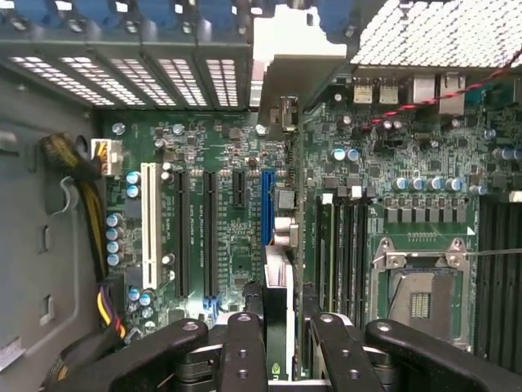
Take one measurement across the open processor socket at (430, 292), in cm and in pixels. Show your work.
Real size ≈ 7.7 cm
Opposite edges: (371, 291), (469, 293)
Apparent size = √((469 - 371)² + (293 - 291)²) = 98 px
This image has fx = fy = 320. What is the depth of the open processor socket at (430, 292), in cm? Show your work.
Depth = focal length × real size / apparent size = 320 × 7.7 / 98 = 25.1 cm
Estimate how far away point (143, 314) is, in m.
0.229
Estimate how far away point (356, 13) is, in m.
0.117
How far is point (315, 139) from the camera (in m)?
0.231
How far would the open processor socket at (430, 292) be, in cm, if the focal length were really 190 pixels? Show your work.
Depth = focal length × real size / apparent size = 190 × 7.7 / 98 = 14.9 cm
